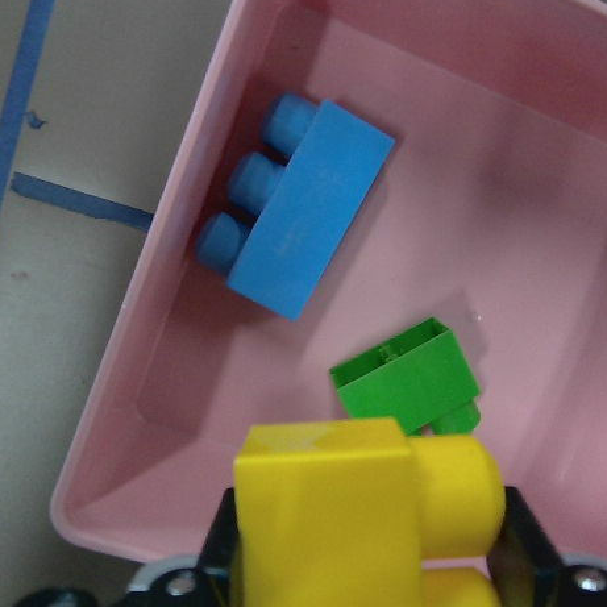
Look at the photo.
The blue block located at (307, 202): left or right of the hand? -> Left.
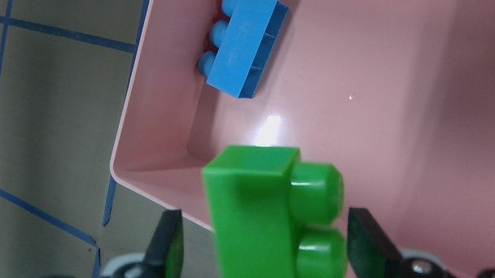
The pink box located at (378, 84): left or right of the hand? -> Right.
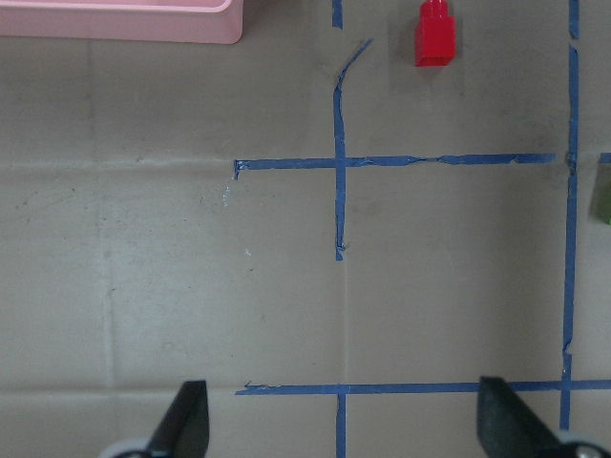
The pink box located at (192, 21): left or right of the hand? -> Left.
